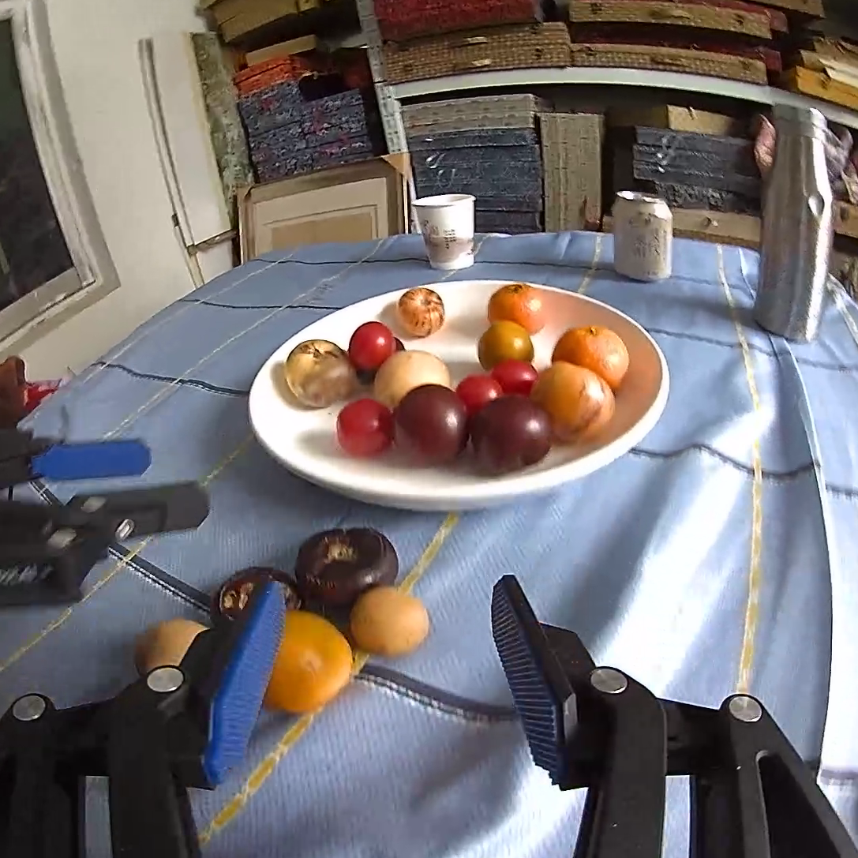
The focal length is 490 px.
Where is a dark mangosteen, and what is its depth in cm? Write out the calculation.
Pixel: (346, 566)
Opposite edges: (295, 574), (397, 561)
Size in pixels = √((397 - 295)² + (574 - 561)²) = 103 px
Actual size ≈ 4.2 cm
Distance from the camera = focal length × actual size / size in pixels = 490 × 4.2 / 103 = 20.0 cm
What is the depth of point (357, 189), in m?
1.296
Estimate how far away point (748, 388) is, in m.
0.265
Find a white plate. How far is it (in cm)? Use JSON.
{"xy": [638, 431], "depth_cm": 20.3}
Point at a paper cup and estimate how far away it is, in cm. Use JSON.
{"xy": [446, 230], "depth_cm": 50.5}
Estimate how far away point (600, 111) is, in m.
1.033
